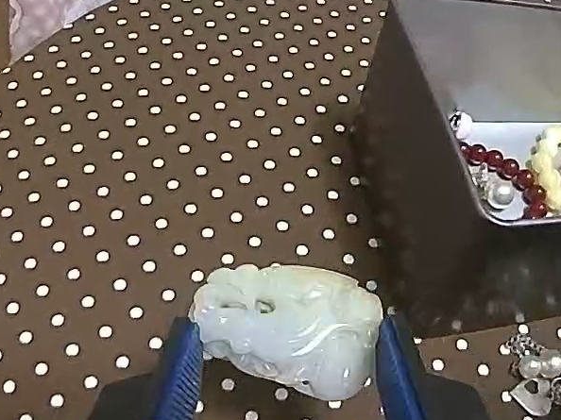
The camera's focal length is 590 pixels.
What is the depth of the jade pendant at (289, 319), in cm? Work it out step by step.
Physical size ≈ 2.8 cm
Edges: (267, 379), (309, 266)
Size in pixels = sqrt((309 - 267)^2 + (379 - 266)^2) = 121 px
Depth = focal length * physical size / size in pixels = 590 * 2.8 / 121 = 13.7 cm
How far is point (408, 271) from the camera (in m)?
0.185
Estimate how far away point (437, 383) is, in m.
0.096
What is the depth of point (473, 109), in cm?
23.9
